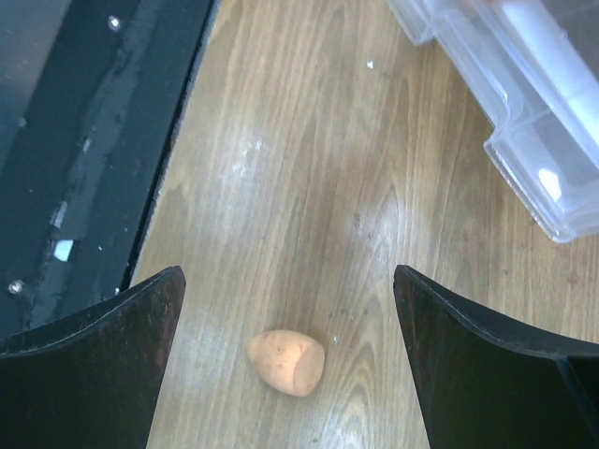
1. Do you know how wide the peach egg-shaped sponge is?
My estimate is 3.6 cm.
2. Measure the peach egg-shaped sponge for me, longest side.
About 5.4 cm, I think.
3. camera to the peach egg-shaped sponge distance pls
I'd say 23.4 cm.
